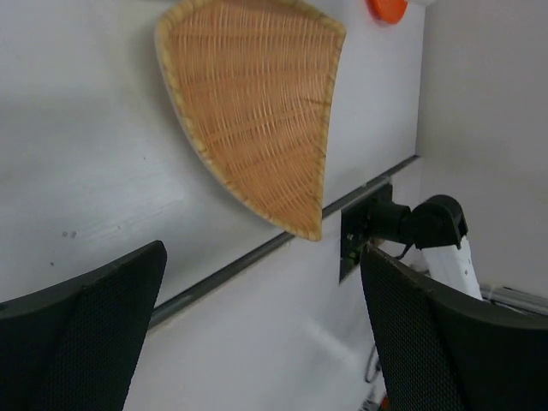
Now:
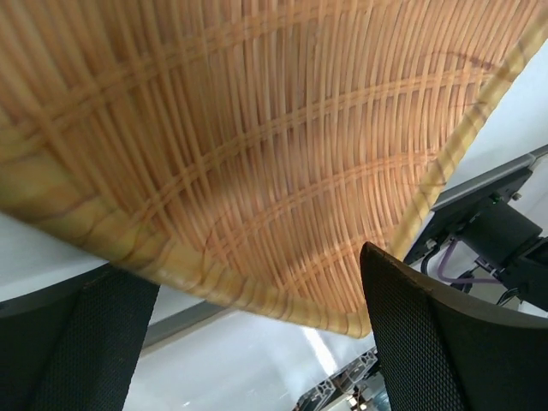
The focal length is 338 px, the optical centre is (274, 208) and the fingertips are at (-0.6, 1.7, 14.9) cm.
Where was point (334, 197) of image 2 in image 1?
[275, 169]
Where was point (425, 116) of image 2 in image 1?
[302, 127]
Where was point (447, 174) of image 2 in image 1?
[324, 152]
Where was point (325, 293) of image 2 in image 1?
[289, 217]
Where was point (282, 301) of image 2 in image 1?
[268, 214]
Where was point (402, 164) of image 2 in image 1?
[302, 151]
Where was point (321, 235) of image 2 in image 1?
[275, 188]
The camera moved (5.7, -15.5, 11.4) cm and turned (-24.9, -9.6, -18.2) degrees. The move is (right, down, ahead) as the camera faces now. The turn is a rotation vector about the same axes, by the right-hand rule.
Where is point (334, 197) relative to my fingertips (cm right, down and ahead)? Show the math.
Same point in image 1: (275, 169)
Lens distortion: small
With the camera's turn undone = (275, 169) rotated by (24.9, 9.6, 18.2) degrees = (378, 14)
Shift in y = 14 - 197 = -183 px
Pixels from centre = 14 - 208 = -194 px
Depth = (focal length × move down - pixels from centre × move ahead) / shift = (338 × (-15.5) - (-194) × 11.4) / (-183) = (-5239 - (-2211.6)) / (-183) = -3027.4 / (-183) = 16.5 cm
Right of the camera = (x - centre x) × depth / focal length = (334 - 274) × 16.5 / 338 = 2.9 cm
Down from the camera = (y - centre y) × depth / focal length = (197 - 208) × 16.5 / 338 = -0.5 cm
Offset = (right, down, depth) - fingertips = (2.9, -0.5, 16.5) - (-0.6, 1.7, 14.9) = (3.5, -2.2, 1.6) cm
Between the fingers? no
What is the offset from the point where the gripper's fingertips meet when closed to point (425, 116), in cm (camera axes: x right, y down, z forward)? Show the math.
Same point in image 1: (302, 127)
Lens distortion: small
With the camera's turn undone = (302, 127) rotated by (24.9, 9.6, 18.2) degrees = (433, -36)
Shift in y = -36 - 116 = -152 px
Pixels from centre = -36 - 208 = -244 px
Depth = (focal length × move down - pixels from centre × move ahead) / shift = (338 × (-15.5) - (-244) × 11.4) / (-152) = (-5239 - (-2781.6)) / (-152) = -2457.4 / (-152) = 16.2 cm
Right of the camera ≈ 7.4 cm
Down from the camera ≈ -4.5 cm
Offset = (right, down, depth) - fingertips = (7.4, -4.5, 16.2) - (-0.6, 1.7, 14.9) = (8.0, -6.2, 1.3) cm
Between the fingers? no
